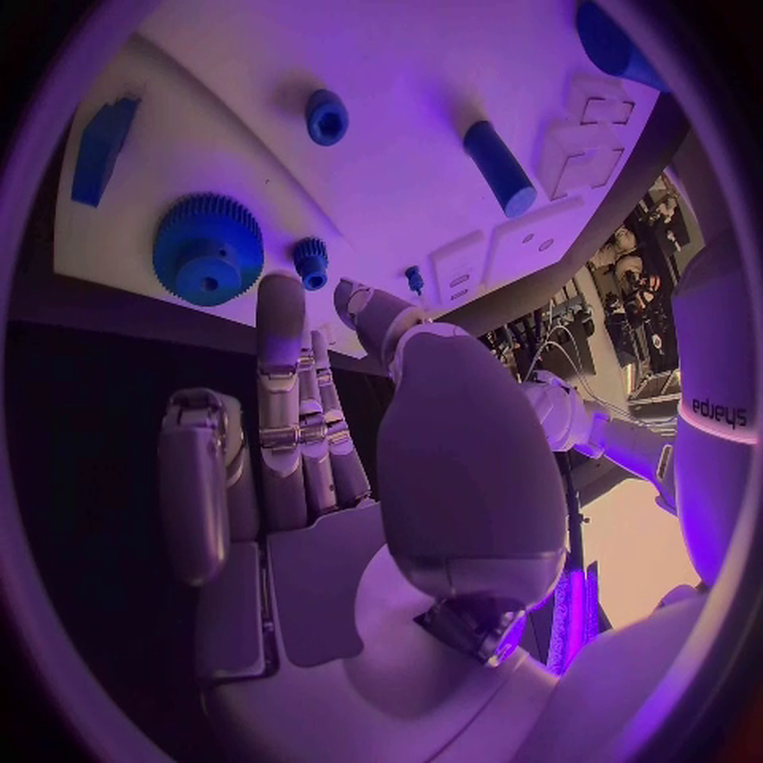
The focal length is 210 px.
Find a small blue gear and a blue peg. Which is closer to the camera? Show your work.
Small blue gear: at (310, 256), depth ≈ 12.2 cm
Blue peg: at (501, 167), depth ≈ 6.5 cm
Comparison: 6.5 < 12.2
Closer to the camera: blue peg
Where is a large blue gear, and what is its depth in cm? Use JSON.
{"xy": [209, 245], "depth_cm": 7.6}
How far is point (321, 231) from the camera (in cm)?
12.0
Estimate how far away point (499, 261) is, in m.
0.21
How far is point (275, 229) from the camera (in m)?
0.10
